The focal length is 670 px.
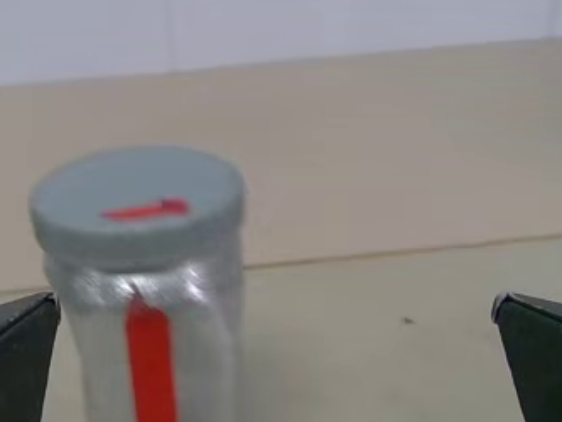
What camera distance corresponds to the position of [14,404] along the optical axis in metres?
0.076

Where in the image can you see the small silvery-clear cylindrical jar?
(162, 417)

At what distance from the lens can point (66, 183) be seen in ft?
0.527

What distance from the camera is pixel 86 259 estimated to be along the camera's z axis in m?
0.146

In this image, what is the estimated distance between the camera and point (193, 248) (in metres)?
0.151

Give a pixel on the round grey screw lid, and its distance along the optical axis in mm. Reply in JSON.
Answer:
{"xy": [135, 205], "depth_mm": 153}

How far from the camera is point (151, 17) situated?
683 mm

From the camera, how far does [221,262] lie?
0.163m

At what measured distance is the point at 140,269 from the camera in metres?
0.148
